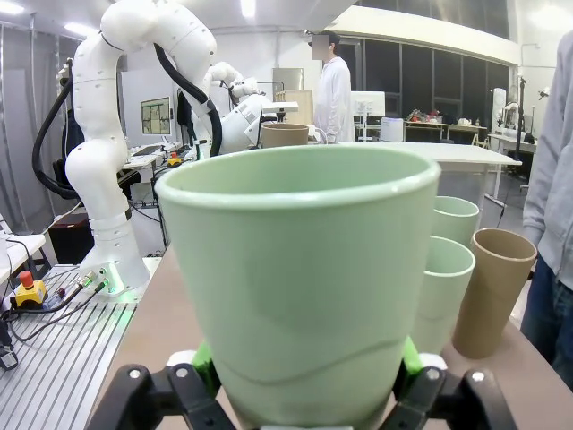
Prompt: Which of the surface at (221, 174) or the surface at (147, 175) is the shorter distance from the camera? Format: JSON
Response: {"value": "surface at (221, 174)"}

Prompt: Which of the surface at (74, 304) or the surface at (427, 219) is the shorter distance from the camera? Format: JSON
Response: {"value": "surface at (427, 219)"}

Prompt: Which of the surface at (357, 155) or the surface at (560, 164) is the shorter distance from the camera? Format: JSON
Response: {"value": "surface at (357, 155)"}

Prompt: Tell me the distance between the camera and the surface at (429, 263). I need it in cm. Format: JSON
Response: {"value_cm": 34.7}

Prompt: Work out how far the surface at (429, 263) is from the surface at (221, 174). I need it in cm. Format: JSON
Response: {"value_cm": 31.2}

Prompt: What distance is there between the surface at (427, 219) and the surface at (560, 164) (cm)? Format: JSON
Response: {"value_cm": 73.8}

